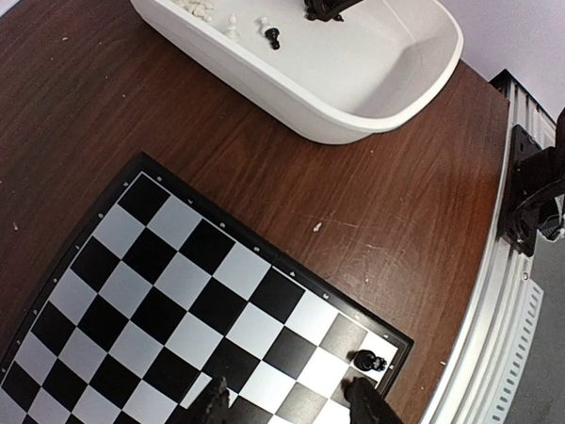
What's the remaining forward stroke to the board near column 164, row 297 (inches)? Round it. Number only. 4
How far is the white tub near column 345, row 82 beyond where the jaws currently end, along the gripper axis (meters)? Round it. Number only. 0.29
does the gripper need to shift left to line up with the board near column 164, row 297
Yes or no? yes
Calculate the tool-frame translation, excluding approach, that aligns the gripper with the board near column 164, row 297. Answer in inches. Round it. left: 4 / down: 2
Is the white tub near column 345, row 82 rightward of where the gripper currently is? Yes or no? yes
